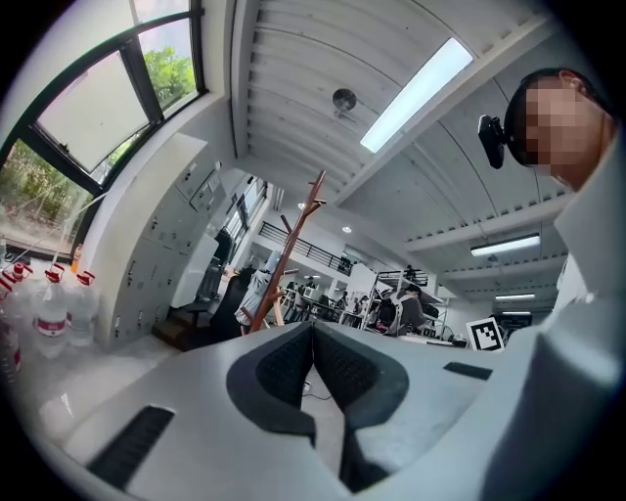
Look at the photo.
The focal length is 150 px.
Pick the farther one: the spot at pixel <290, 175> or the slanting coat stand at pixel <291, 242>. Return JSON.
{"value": "spot at pixel <290, 175>"}

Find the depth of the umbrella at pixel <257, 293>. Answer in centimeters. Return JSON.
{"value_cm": 54.0}

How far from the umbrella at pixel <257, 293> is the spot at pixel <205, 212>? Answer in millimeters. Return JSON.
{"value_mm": 1475}

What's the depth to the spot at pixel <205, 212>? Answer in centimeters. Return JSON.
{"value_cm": 144.7}

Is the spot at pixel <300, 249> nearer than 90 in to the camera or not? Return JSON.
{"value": false}

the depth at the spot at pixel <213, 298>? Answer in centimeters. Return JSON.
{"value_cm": 273.3}

